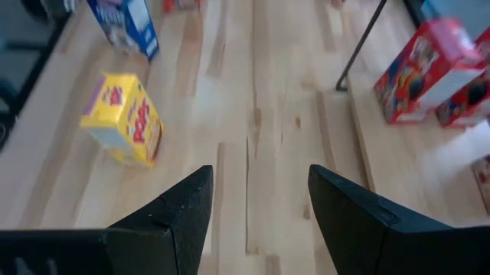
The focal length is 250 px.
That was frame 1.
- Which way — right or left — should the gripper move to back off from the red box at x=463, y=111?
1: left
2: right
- 1
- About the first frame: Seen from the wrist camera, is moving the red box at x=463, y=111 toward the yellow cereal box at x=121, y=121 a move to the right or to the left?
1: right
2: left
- 2
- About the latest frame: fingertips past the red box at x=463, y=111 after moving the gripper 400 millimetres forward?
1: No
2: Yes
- 2
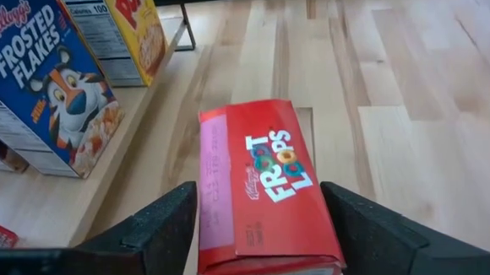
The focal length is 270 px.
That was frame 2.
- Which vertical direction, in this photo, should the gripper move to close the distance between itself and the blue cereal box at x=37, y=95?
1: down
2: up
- 2
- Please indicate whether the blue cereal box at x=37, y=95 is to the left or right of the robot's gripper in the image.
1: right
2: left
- 2
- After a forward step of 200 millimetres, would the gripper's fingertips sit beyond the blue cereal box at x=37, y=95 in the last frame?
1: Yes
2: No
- 1
